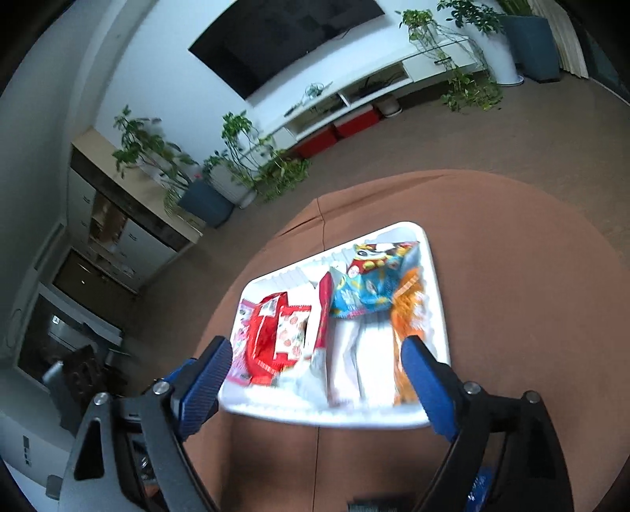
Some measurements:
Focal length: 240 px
measured depth of the surface at (436,315) = 6.4 in
the surface at (335,472) observed depth = 6.4 in
farther item, the surface at (376,326) vs the surface at (204,129) = The surface at (204,129)
camera-to-surface at (464,340) distance = 6.4 in
